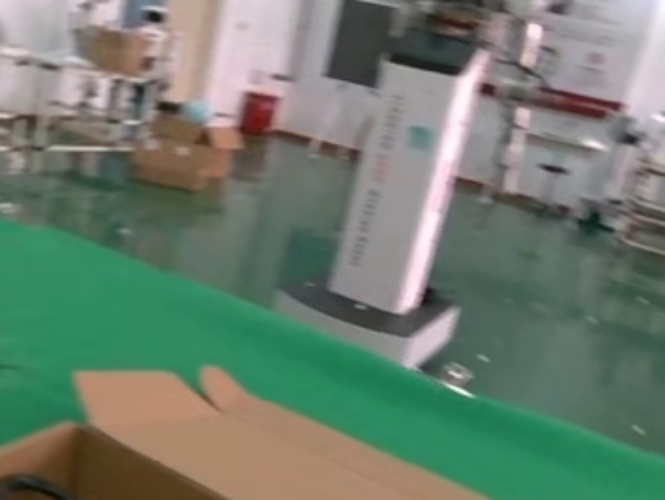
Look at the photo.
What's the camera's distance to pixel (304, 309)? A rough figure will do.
around 248 cm
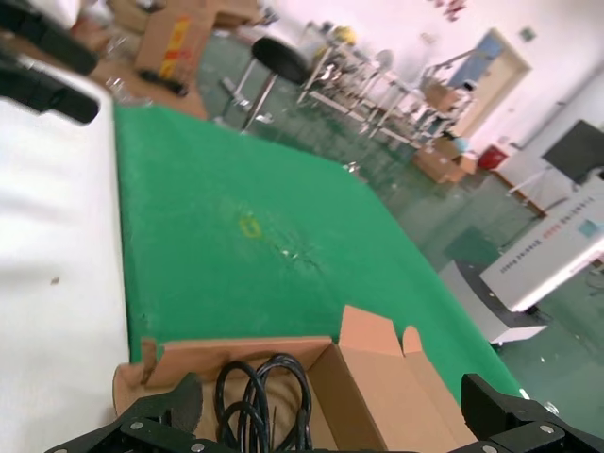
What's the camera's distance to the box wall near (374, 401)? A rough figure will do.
around 35 cm
